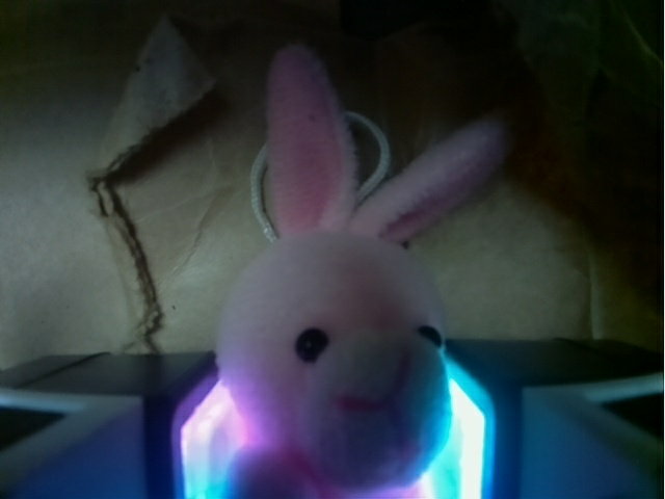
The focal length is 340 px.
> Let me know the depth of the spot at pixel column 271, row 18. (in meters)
0.064 meters.
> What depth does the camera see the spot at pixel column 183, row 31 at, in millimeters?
64 millimeters.
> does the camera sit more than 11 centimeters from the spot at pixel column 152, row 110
No.
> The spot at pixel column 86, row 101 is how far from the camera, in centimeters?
6.5 centimeters.
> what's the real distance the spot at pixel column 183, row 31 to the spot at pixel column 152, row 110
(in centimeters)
1.7 centimeters.
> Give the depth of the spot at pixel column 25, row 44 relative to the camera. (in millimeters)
63 millimeters.
